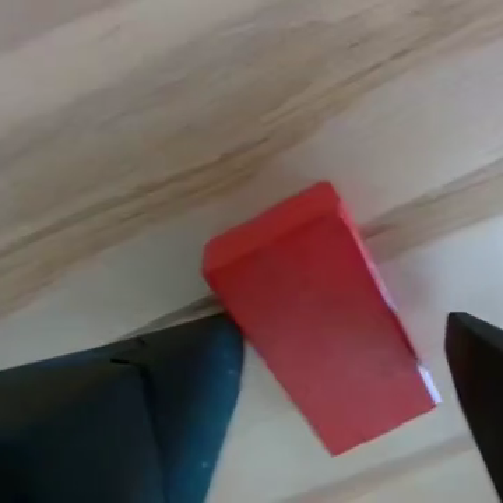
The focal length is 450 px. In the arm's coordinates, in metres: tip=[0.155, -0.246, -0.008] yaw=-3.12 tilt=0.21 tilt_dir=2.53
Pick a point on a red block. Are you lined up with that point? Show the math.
Red block: at (320, 329)
Spot straight below the gripper: (345, 335)
Offset right in the image ≈ -0.008 m
Offset up in the image ≈ 0.009 m
Image right, in the arm's axes = (cos(yaw), sin(yaw)) = (cos(-3.12), sin(-3.12)) = (-1.000, -0.022)
Image up, in the arm's axes = (-sin(yaw), cos(yaw)) = (0.022, -1.000)
Move = offset right × image right + offset up × image up = -0.008 × (-1.000, -0.022) + 0.009 × (0.022, -1.000) = (0.008, -0.009) m
Target = tip + move = (0.155, -0.246) + (0.008, -0.009) = (0.163, -0.255) m
Length of the move = √(0.008² + (-0.009)²) = 0.012 m
Lined up (within 0.02 m)? 0.012 < 0.02, so yes
